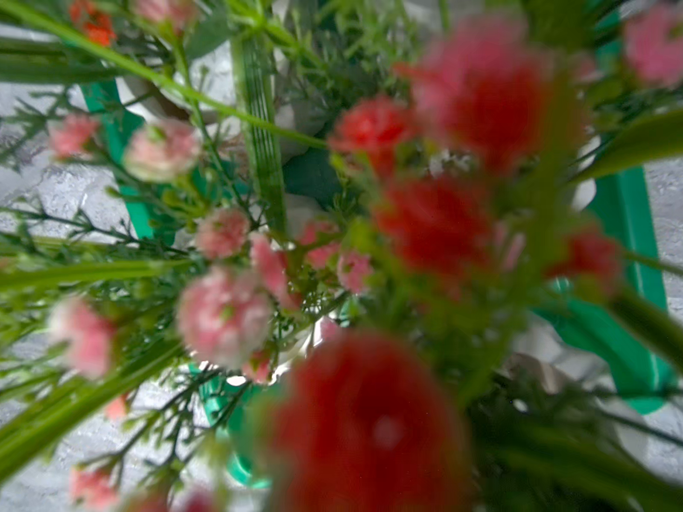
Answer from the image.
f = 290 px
the spot at pixel (313, 483) range from camera:
4 centimeters
lens-to-spot at pixel (372, 443) distance:
3 centimeters
the spot at pixel (664, 257)/the spot at pixel (354, 483) closer to camera:
the spot at pixel (354, 483)
3D dist the spot at pixel (313, 483) to the spot at pixel (372, 443):
2 centimeters
closer to camera (the spot at pixel (71, 467) vs the spot at pixel (644, 198)):
the spot at pixel (644, 198)
